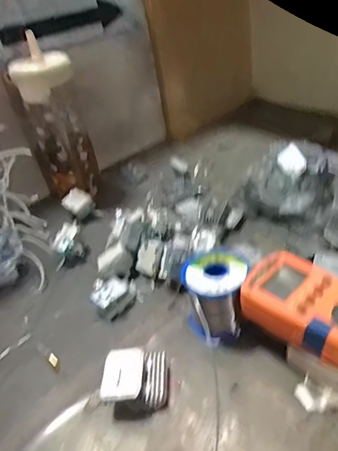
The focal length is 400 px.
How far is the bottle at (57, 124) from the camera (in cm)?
58.5
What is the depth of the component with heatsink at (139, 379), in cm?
35.4
